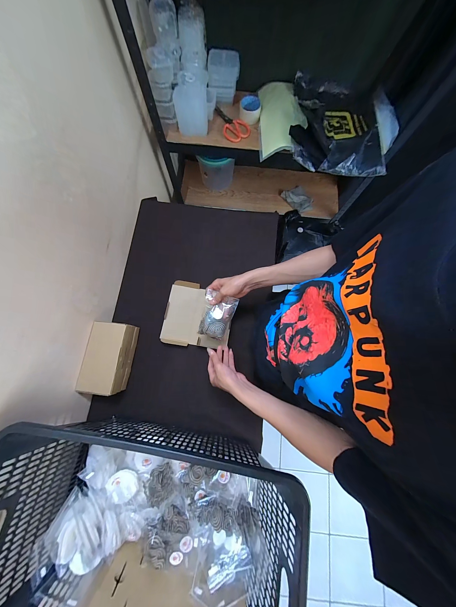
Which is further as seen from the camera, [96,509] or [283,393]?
[96,509]

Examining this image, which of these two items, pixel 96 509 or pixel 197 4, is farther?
pixel 197 4

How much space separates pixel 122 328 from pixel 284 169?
123.6cm

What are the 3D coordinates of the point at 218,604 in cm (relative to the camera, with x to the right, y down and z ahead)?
(-1.9, 62.5, 42.8)

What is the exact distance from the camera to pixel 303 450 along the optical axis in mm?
392

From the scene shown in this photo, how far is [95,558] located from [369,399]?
74.8 cm

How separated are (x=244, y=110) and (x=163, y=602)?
1470 millimetres

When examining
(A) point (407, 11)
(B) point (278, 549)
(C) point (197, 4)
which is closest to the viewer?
(B) point (278, 549)

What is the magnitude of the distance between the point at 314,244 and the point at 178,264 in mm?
804

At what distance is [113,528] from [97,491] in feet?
0.302

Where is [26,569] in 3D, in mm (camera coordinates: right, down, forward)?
(-425, 562, 436)

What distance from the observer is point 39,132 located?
392 millimetres

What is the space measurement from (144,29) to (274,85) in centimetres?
49.4

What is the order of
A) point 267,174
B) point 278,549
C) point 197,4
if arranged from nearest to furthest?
point 278,549 → point 197,4 → point 267,174

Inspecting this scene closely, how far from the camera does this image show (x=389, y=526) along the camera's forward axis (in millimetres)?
227

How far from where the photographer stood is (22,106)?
35.3 cm

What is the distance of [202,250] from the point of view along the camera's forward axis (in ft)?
2.674

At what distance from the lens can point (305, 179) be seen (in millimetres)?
1218

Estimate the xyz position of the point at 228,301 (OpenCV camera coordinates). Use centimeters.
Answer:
(0.1, -0.6, 62.6)

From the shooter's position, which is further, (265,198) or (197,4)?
(265,198)

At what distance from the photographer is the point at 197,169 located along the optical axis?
1183mm

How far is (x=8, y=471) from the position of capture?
1.269 ft

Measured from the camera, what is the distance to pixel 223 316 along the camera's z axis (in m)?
0.636
